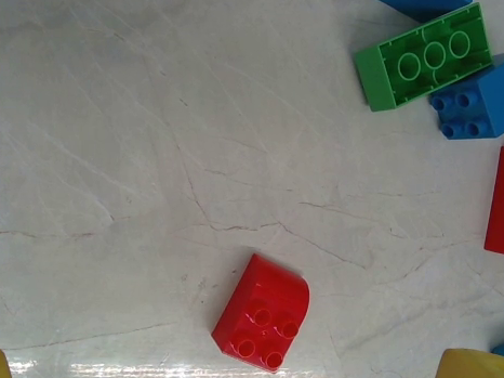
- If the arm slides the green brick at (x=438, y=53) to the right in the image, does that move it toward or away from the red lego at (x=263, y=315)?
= away from
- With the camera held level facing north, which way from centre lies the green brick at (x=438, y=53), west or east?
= east
